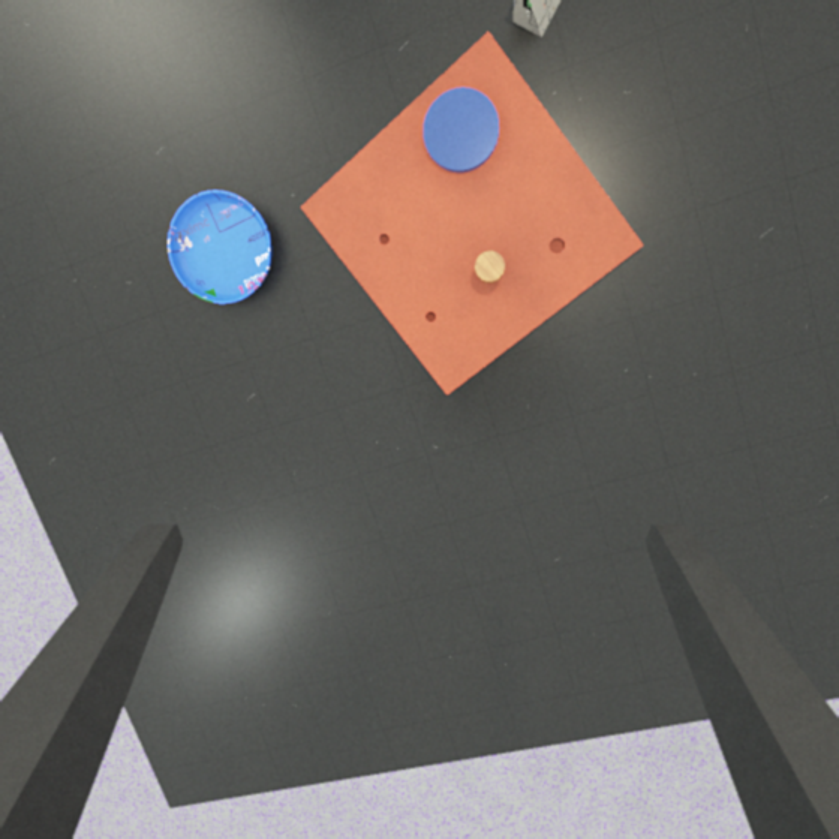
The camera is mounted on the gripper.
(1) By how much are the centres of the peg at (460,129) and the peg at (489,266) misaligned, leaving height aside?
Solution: 0.093 m.
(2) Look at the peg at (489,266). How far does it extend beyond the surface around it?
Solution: 0.030 m.
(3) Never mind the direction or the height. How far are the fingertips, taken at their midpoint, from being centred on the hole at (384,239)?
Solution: 0.117 m.
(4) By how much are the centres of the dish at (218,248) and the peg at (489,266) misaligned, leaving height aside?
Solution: 0.203 m.
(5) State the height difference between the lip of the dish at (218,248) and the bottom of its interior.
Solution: 0.011 m.
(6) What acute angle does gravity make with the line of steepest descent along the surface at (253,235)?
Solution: 90 deg.
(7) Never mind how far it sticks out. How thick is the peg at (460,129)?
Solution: 0.051 m.
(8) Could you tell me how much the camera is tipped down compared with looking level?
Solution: 76 deg.
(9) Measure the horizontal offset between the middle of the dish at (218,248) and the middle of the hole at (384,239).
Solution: 0.126 m.
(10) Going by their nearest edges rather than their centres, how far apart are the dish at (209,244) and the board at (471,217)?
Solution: 0.029 m.
